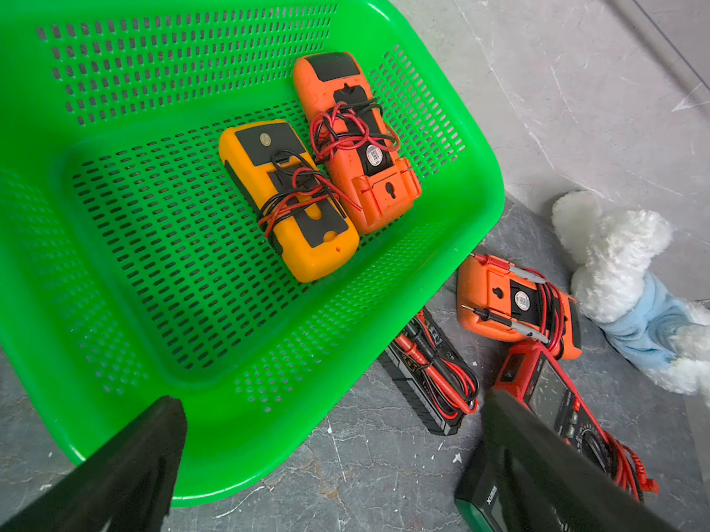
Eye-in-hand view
What's the straight-line gap from fingertip to the yellow multimeter at [288, 199]? Roughly is fine. Tell me briefly. Answer: Around 7 inches, I'd say.
pointing line of jaws within 2 inches of the orange multimeter at [355, 139]
(Y/N) Answer: Y.
How far in front of the end effector tip, along its axis, is the green basket at [26, 160]? Roughly is fine. Tell me briefly. Answer: About 5 inches along the axis.
Move the end effector until it points at the green basket at [26, 160] — how far in each direction, sideways and vertical? Roughly is fine. Answer in a sentence. Answer: Shift 8 inches to the left and 1 inch up.
How far ahead of the fingertips is the orange multimeter at [355, 139], measured along the gripper's pointing direction? Roughly is fine. Tell me briefly. Answer: Approximately 9 inches.
